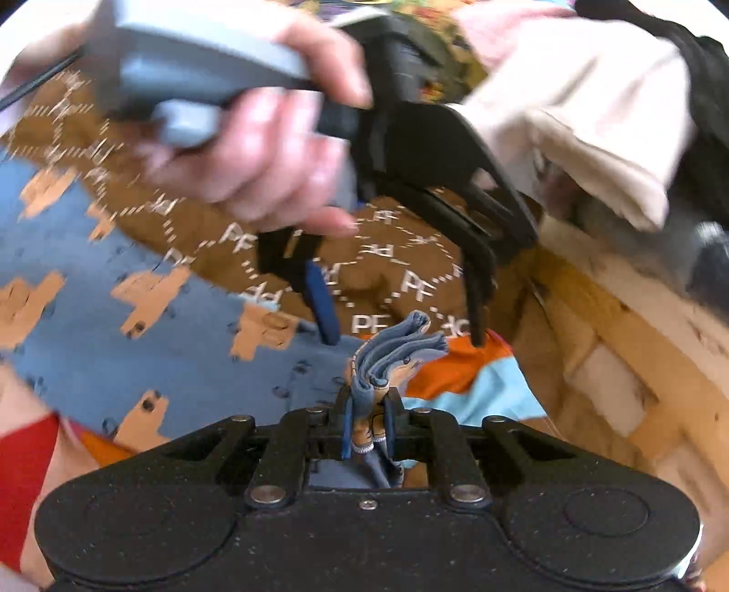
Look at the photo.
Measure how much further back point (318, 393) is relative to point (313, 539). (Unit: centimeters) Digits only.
17.0
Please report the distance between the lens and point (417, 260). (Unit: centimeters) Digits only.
34.7
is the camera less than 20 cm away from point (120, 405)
Yes
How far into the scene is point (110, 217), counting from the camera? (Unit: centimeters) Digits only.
24.4
